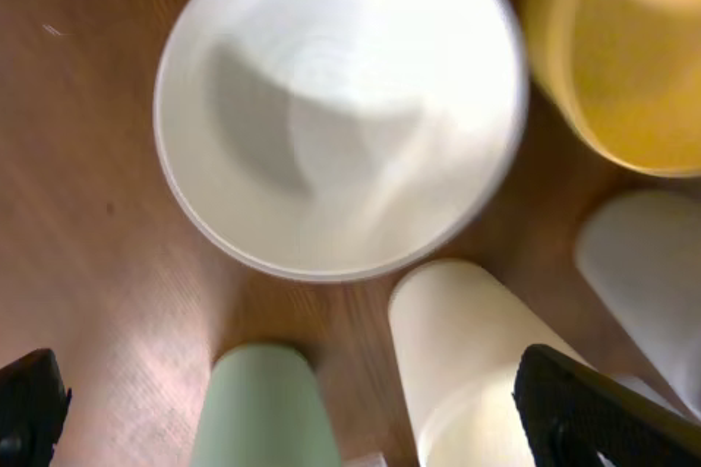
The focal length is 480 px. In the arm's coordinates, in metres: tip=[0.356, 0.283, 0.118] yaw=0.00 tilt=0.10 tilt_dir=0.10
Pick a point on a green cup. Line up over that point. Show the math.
Green cup: at (262, 429)
Going straight down, the gripper lands at: (267, 158)
Gap right in the picture ≈ -0.006 m
Gap up in the picture ≈ -0.100 m
Picture right, in the arm's axes = (cos(yaw), sin(yaw)) = (cos(0.00), sin(0.00)) = (1.000, 0.000)
Picture up, in the arm's axes = (-sin(yaw), cos(yaw)) = (0.000, 1.000)
Move = gap right × picture right + gap up × picture up = -0.006 × (1.000, 0.000) + (-0.100) × (0.000, 1.000) = (-0.006, -0.100) m
New position = tip + move = (0.356, 0.283) + (-0.006, -0.100) = (0.350, 0.183) m
Length of the move = √((-0.006)² + (-0.100)²) = 0.100 m
Lined up to begin with (within 0.02 m)? 0.100 ≥ 0.02, so no
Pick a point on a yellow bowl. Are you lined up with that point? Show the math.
Yellow bowl: at (643, 6)
Going straight down, the gripper lands at: (267, 158)
Gap right in the picture ≈ 0.151 m
Gap up in the picture ≈ 0.064 m
Picture right, in the arm's axes = (cos(yaw), sin(yaw)) = (cos(0.00), sin(0.00)) = (1.000, 0.000)
Picture up, in the arm's axes = (-sin(yaw), cos(yaw)) = (0.000, 1.000)
Move = gap right × picture right + gap up × picture up = 0.151 × (1.000, 0.000) + 0.064 × (0.000, 1.000) = (0.151, 0.064) m
New position = tip + move = (0.356, 0.283) + (0.151, 0.064) = (0.507, 0.347) m
Length of the move = √(0.151² + 0.064²) = 0.164 m
Lined up (within 0.02 m)? 0.164 ≥ 0.02, so no
